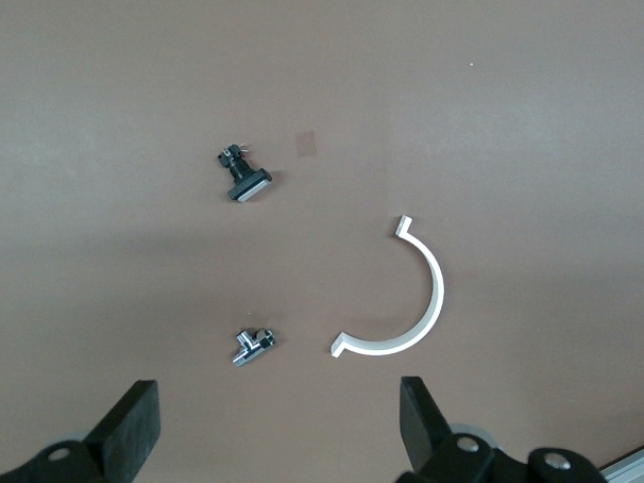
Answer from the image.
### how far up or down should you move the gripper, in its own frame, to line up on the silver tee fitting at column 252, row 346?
Down 11.1 centimeters

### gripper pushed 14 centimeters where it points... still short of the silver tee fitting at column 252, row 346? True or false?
True

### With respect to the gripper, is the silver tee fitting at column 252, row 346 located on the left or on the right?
Left

